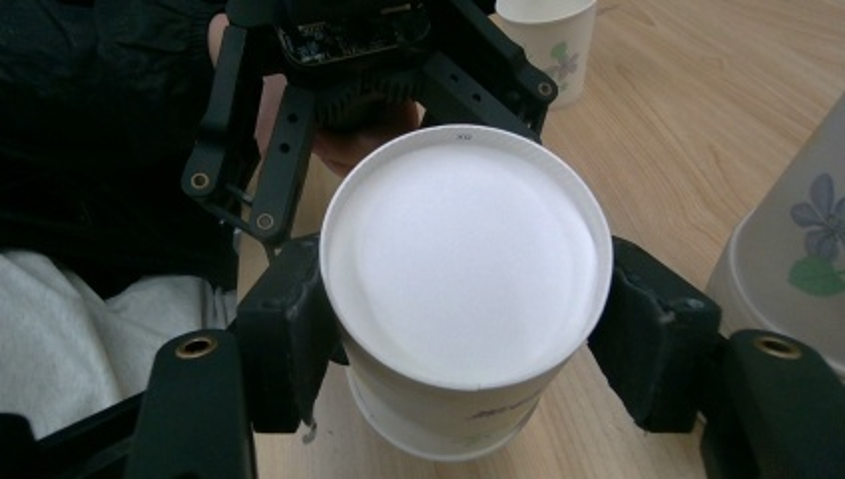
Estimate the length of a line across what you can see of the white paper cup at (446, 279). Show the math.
True size ≈ 5.2 cm
Endpoints: (334, 198), (563, 364)
Size in pixels = √((563 − 334)² + (364 − 198)²) = 283 px
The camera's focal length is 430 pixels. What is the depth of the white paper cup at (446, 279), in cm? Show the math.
Depth = focal length × true size ÷ size in pixels = 430 × 5.2 ÷ 283 = 7.9 cm
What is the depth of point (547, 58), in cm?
31.5
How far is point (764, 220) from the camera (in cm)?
12.8
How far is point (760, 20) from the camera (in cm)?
35.4
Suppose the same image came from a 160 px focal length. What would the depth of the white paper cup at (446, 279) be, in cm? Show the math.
Depth = focal length × true size ÷ size in pixels = 160 × 5.2 ÷ 283 = 2.9 cm
